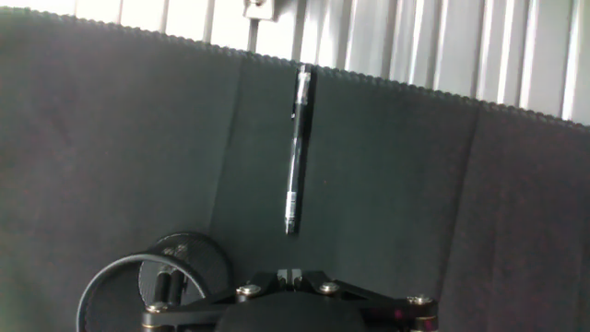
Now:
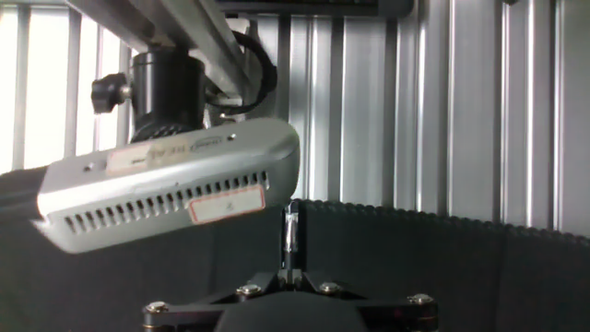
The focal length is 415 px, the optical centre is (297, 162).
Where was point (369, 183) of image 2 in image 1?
[371, 57]
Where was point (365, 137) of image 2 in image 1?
[371, 18]
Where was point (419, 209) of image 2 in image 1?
[411, 82]
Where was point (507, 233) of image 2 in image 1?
[481, 108]
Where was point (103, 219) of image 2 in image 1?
out of view
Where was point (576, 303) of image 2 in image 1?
[533, 169]
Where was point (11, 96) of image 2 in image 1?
out of view
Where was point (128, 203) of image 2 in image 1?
out of view
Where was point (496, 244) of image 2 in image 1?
[471, 115]
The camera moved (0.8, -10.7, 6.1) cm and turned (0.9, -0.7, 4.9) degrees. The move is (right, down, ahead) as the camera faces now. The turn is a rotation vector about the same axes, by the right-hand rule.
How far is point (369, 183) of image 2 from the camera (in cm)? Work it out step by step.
In image 1: (371, 57)
Lens distortion: small
Corrected for the turn = (371, 57) rotated by (-0.9, 0.7, -4.9) degrees = (367, 58)
Shift in y = 58 - 183 = -125 px
Pixels from centre = 58 - 162 = -104 px
Depth = (focal length · move down - pixels from centre · move ahead) / shift = (415 · (-10.7) - (-104) · 6.1) / (-125) = (-4440.5 - (-634.4)) / (-125) = -3806.1 / (-125) = 30.4 cm
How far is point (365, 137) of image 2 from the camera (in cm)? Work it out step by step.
In image 1: (371, 18)
Lens distortion: small
Corrected for the turn = (371, 18) rotated by (-0.9, 0.7, -4.9) degrees = (364, 19)
Shift in y = 19 - 137 = -118 px
Pixels from centre = 19 - 162 = -143 px
Depth = (focal length · move down - pixels from centre · move ahead) / shift = (415 · (-10.7) - (-143) · 6.1) / (-118) = (-4440.5 - (-872.3)) / (-118) = -3568.2 / (-118) = 30.2 cm
